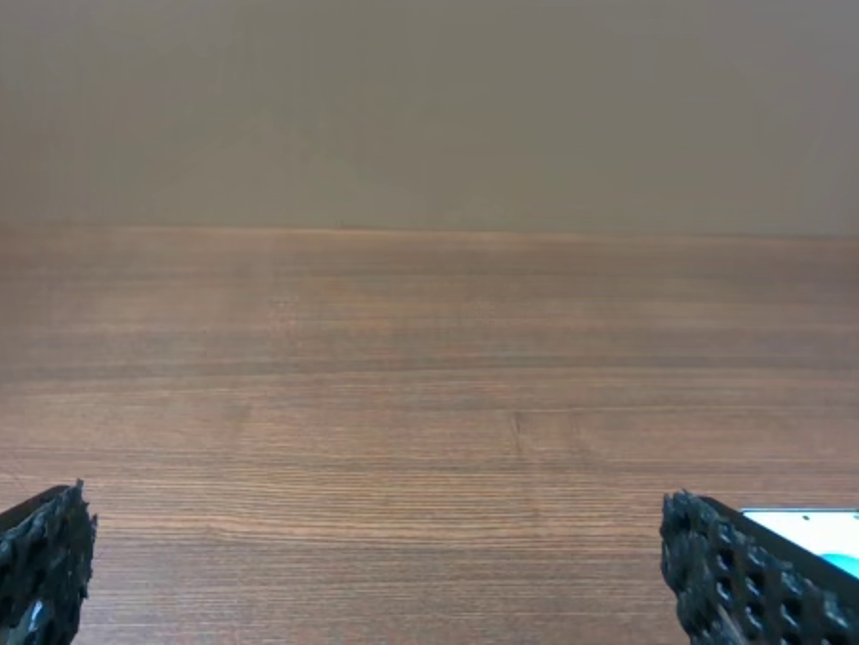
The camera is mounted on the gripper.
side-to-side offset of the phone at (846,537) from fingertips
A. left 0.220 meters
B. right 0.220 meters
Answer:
B
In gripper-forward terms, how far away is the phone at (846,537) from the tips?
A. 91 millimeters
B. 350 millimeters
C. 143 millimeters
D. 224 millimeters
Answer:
C
